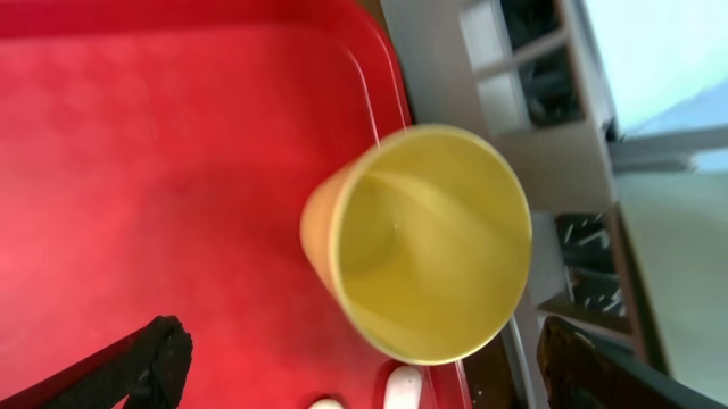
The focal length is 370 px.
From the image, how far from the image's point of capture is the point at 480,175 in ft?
0.451

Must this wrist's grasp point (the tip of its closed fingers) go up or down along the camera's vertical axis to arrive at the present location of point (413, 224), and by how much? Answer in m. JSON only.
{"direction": "up", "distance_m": 0.025}

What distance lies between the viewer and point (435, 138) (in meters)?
0.125

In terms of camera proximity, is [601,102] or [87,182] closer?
[601,102]

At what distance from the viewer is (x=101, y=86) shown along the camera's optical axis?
0.156 metres

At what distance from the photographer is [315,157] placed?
0.191 meters

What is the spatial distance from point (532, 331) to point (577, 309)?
0.031 meters

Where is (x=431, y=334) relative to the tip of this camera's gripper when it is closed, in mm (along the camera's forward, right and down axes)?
(33, 24, 11)

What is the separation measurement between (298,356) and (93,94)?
0.152 meters

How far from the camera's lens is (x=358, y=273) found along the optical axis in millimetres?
184

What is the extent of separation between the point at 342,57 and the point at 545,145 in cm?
11.1

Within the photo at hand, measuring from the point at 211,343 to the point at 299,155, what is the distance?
0.100 m

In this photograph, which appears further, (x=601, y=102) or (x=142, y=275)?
(x=142, y=275)

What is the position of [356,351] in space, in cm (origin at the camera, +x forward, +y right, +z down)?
(20.0, -0.4, 7.9)

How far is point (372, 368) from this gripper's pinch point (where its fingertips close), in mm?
122

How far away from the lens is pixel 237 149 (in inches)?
6.96

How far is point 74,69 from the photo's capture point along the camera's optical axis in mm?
152

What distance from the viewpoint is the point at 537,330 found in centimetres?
18.4

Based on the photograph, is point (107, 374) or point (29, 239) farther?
point (29, 239)

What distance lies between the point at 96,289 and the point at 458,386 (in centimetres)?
19.0

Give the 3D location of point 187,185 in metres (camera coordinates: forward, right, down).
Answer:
(0.169, -0.081, -0.009)

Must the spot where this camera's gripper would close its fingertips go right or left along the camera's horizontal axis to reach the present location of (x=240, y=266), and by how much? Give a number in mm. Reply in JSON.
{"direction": "left", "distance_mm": 59}

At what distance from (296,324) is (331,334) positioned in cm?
2.0

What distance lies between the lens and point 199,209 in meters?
0.171

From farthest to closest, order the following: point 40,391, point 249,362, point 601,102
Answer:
1. point 249,362
2. point 601,102
3. point 40,391

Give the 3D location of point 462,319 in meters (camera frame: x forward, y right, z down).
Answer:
(0.132, 0.035, 0.041)

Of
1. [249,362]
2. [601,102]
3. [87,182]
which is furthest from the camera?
[249,362]
